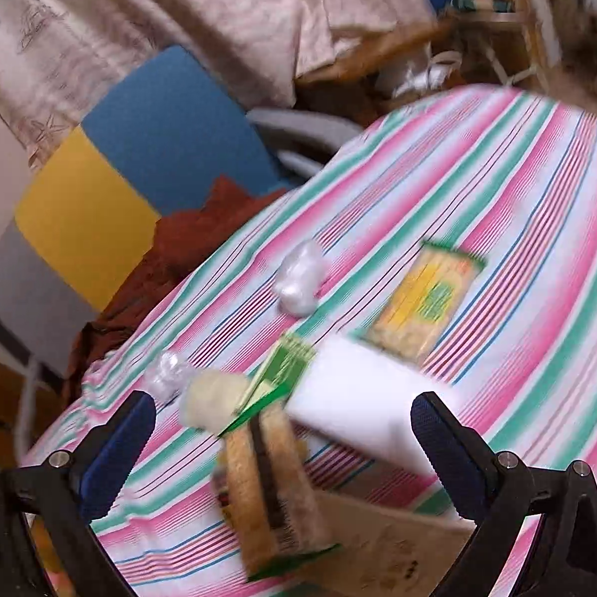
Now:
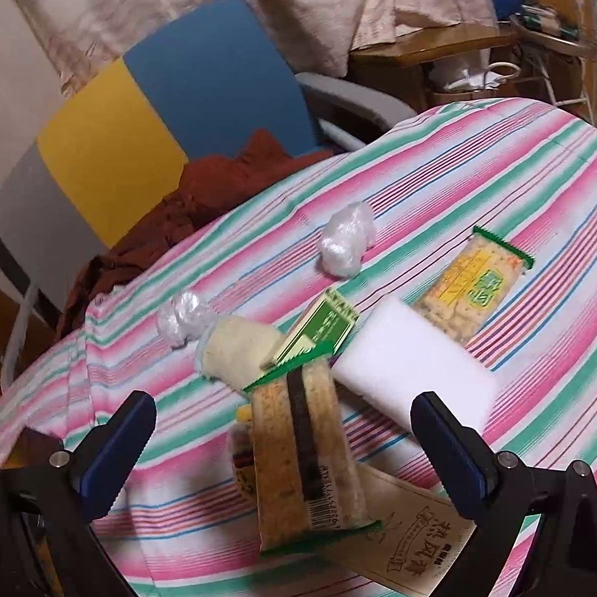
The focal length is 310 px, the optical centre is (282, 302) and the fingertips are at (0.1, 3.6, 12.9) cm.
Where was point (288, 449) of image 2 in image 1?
[254, 485]
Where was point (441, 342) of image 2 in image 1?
[390, 369]
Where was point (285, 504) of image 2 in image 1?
[255, 535]
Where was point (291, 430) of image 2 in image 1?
[255, 469]
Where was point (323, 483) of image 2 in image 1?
[283, 514]
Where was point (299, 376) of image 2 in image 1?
[258, 421]
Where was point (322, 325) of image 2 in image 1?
[280, 369]
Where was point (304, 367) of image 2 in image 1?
[262, 412]
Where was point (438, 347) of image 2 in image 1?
[387, 373]
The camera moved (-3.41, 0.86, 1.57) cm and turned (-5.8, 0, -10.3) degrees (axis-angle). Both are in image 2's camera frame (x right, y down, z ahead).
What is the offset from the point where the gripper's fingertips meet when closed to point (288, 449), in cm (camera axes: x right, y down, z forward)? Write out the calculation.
Same point in image 1: (254, 485)
Lens distortion: too large to triangulate
Depth by eye ≈ 13.7 cm
Right of the camera ≈ 0.3 cm
Down from the camera ≈ 7.0 cm
From the fingertips = (right, down, depth) − fingertips = (0.3, 7.0, 13.7) − (0.1, 3.6, 12.9) = (0.2, 3.4, 0.8) cm
Is that point where the fingertips would close? no
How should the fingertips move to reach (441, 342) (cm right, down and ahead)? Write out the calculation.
Same point in image 1: (390, 369)
Lens distortion: too large to triangulate
Depth by eye ≈ 15.8 cm
Right of the camera ≈ 9.0 cm
Down from the camera ≈ 2.3 cm
From the fingertips = (right, down, depth) − fingertips = (9.0, 2.3, 15.8) − (0.1, 3.6, 12.9) = (8.9, -1.3, 2.9) cm
Is that point where the fingertips would close? no
